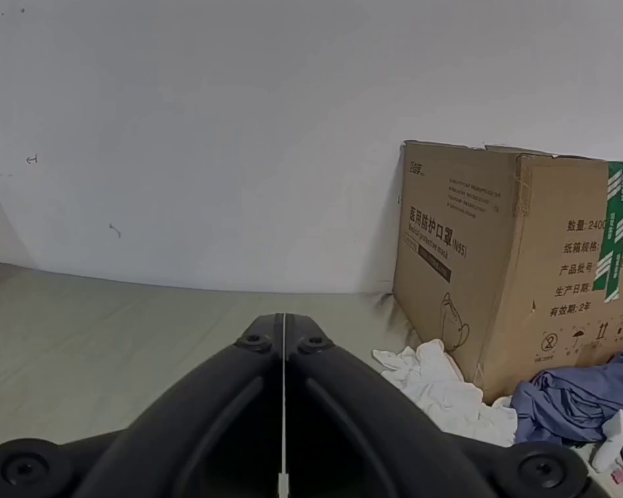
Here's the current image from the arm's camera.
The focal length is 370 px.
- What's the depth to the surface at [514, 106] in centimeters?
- 111.7 cm.
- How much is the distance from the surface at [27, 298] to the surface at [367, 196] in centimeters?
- 110.6 cm.
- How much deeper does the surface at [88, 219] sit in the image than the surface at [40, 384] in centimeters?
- 51.1 cm.
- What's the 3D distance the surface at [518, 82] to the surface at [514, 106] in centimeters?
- 8.7 cm.
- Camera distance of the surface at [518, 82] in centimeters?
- 109.2 cm.
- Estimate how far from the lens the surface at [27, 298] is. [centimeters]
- 91.0 cm.
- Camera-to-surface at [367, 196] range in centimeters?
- 116.5 cm.
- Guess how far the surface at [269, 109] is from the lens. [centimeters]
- 105.3 cm.
